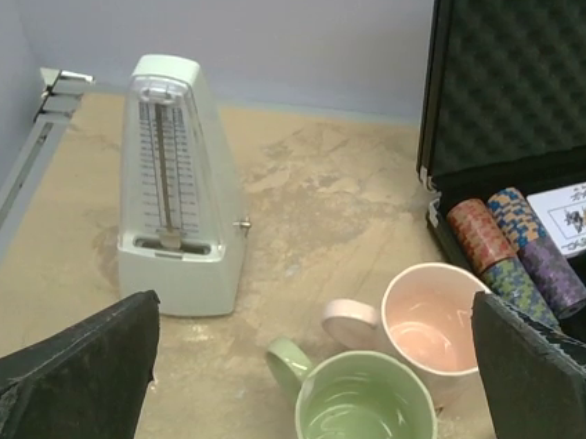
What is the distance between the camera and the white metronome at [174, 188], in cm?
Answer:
37.8cm
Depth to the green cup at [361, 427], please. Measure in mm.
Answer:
394mm
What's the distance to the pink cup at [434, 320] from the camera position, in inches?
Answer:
17.0in
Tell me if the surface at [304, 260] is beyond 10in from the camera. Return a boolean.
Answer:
true
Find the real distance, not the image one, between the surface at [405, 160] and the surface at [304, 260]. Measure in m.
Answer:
0.172m
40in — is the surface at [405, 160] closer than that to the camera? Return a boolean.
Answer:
true
